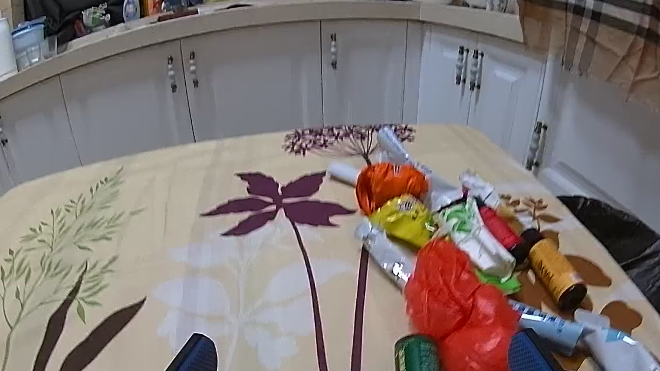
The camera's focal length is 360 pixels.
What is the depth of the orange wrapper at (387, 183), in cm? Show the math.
Physical size ≈ 5.8 cm
Edges: (356, 194), (422, 173)
Size in pixels = √((422 − 356)² + (194 − 173)²) = 69 px
Depth = focal length × physical size / size in pixels = 360 × 5.8 / 69 = 30.3 cm
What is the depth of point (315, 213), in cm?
31.0
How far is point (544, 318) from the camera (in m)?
0.193
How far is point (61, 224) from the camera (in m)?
0.294
